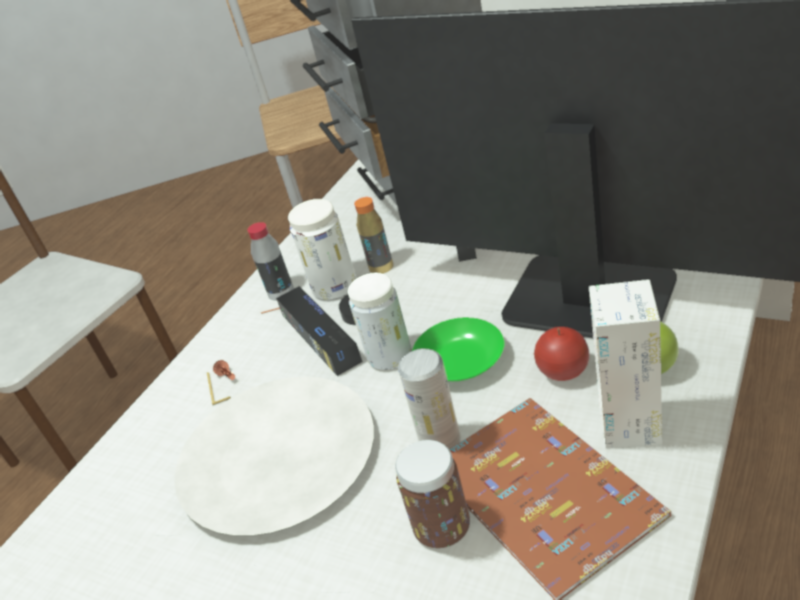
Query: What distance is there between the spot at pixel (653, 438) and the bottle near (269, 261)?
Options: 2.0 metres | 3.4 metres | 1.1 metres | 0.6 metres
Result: 0.6 metres
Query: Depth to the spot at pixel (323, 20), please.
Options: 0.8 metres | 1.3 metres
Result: 1.3 metres
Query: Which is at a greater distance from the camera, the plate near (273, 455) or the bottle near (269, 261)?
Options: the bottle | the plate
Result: the bottle
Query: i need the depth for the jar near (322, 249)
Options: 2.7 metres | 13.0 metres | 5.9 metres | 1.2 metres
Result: 1.2 metres
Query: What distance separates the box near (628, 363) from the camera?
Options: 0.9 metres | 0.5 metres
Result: 0.9 metres
